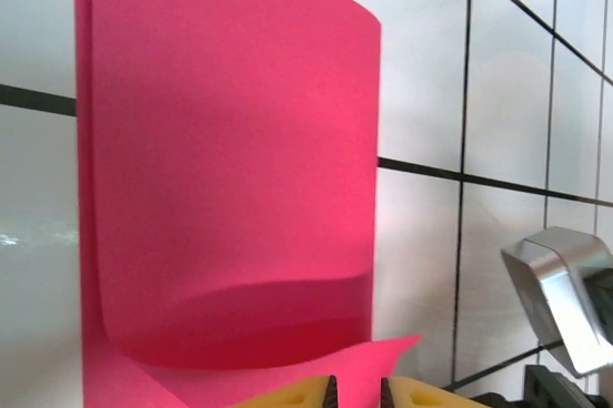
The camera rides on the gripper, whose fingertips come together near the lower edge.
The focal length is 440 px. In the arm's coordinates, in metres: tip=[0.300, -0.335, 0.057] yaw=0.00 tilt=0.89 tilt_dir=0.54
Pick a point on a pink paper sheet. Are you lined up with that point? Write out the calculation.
Pink paper sheet: at (228, 79)
Going straight down, the gripper lands at: (237, 349)
Offset right in the image ≈ -0.003 m
Offset up in the image ≈ 0.077 m
Image right, in the arm's axes = (cos(yaw), sin(yaw)) = (cos(0.00), sin(0.00)) = (1.000, 0.000)
Image up, in the arm's axes = (-sin(yaw), cos(yaw)) = (0.000, 1.000)
Move = offset right × image right + offset up × image up = -0.003 × (1.000, 0.000) + 0.077 × (0.000, 1.000) = (-0.003, 0.077) m
Target = tip + move = (0.300, -0.335) + (-0.003, 0.077) = (0.297, -0.258) m
Distance to move = √((-0.003)² + 0.077²) = 0.077 m
Lined up (within 0.02 m)? 0.077 ≥ 0.02, so no
